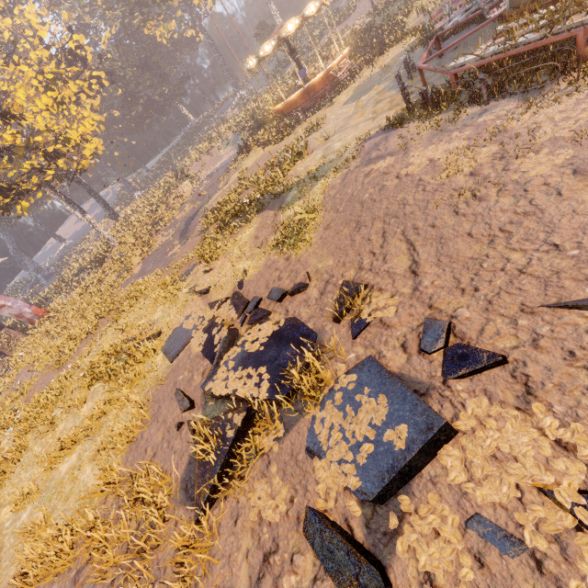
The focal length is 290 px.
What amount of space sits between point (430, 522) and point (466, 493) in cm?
48

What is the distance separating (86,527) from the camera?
5.66 meters

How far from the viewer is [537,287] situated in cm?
408

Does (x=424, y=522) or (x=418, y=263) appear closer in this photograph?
(x=424, y=522)

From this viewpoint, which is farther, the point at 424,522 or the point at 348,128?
the point at 348,128

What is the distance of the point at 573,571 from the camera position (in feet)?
7.86

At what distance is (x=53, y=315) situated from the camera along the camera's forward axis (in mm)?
24750

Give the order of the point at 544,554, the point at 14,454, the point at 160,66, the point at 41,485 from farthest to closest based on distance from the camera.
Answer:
the point at 160,66 → the point at 14,454 → the point at 41,485 → the point at 544,554

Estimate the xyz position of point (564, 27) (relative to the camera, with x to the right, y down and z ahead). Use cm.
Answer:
(580, -572, 630)

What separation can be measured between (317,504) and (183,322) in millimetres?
7783

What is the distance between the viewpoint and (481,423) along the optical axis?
3.41m

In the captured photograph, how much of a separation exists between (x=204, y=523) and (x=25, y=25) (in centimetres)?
7492

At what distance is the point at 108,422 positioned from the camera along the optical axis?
27.9 ft

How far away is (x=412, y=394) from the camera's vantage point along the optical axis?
3.89 meters

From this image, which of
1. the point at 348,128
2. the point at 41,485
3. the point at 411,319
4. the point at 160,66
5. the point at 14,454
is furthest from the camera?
the point at 160,66

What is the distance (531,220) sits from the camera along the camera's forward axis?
15.6 feet

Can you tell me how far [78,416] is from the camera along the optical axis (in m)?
9.63

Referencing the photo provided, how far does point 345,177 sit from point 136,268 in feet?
62.4

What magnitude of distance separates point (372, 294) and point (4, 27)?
73466mm

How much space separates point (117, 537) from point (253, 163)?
833 inches

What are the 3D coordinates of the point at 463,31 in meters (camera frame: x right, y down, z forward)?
(7.86, -12.16, 13.63)

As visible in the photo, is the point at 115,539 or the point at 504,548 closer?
the point at 504,548

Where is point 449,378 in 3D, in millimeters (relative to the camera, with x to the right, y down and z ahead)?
(2027, 1094, 3826)
